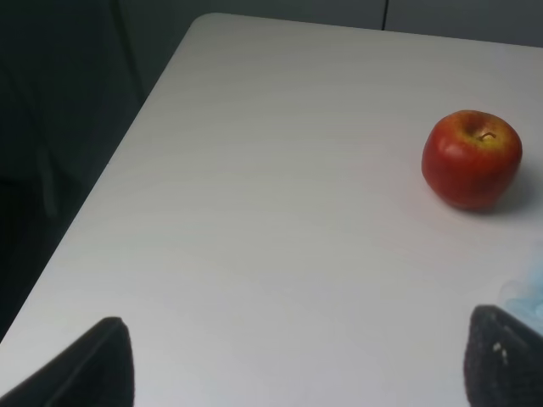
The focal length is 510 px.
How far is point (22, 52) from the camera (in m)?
0.93
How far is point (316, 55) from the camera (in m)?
0.62
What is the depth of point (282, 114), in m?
0.55
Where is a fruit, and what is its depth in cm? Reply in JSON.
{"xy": [472, 154], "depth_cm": 41.5}
